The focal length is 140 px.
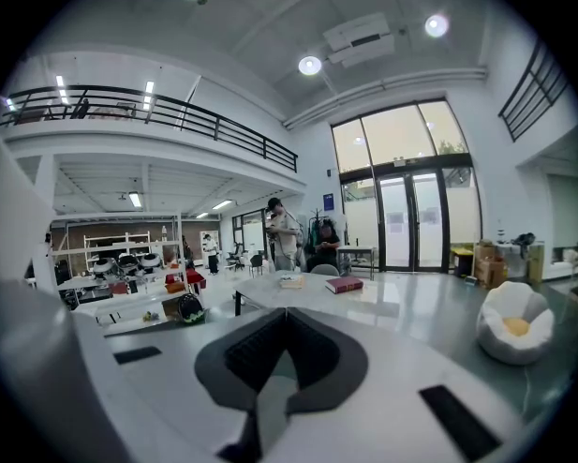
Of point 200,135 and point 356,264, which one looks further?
point 356,264

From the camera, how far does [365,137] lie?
3121mm

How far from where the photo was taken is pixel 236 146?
258.3 centimetres

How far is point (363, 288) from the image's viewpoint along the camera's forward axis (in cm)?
87.6

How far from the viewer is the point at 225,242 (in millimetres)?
5427

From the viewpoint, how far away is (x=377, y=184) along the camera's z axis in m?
3.119

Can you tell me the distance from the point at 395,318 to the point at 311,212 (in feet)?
11.521

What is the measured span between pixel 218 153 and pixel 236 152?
1.138ft

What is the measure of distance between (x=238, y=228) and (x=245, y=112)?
12.388 ft

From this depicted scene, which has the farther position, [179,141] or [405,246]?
[405,246]

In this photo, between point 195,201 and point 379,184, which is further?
point 195,201

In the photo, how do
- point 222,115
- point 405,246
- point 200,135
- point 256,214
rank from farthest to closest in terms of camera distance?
point 256,214 > point 405,246 > point 222,115 > point 200,135

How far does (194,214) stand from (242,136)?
142.83 inches

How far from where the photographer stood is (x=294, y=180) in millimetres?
3669

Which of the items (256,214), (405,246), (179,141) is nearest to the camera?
(179,141)

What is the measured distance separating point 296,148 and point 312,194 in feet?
5.331

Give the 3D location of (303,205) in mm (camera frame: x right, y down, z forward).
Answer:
(407, -748, 4056)

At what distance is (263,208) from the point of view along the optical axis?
4922mm

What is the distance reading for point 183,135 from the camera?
163.0 centimetres

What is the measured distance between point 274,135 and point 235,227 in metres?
3.496

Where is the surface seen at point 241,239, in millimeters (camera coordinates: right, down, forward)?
(-1816, 299, 5216)

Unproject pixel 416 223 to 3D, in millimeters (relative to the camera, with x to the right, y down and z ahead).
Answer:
(2968, -207, 2648)

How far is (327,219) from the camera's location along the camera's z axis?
3474 millimetres
